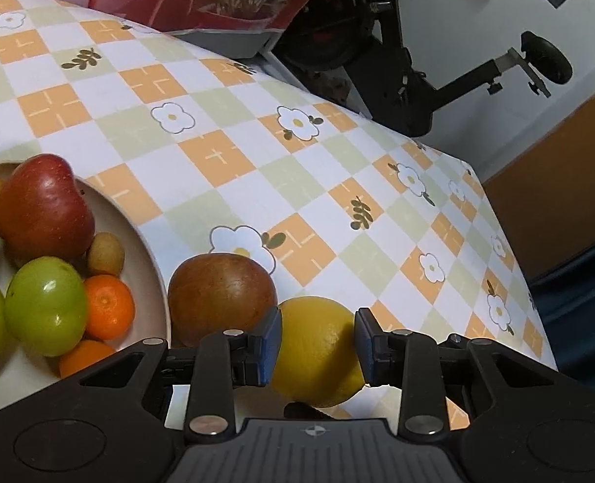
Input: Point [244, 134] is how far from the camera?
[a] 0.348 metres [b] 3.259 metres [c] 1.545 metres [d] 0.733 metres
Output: [a] 0.348 metres
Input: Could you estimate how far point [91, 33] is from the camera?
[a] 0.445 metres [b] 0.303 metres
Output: [b] 0.303 metres
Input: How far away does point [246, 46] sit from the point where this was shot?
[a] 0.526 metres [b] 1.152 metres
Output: [b] 1.152 metres
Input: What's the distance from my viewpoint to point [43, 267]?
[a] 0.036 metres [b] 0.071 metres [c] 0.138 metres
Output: [c] 0.138 metres
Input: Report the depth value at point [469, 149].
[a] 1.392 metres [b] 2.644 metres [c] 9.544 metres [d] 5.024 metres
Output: [a] 1.392 metres
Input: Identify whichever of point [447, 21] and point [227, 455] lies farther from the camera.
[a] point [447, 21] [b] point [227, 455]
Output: [a] point [447, 21]
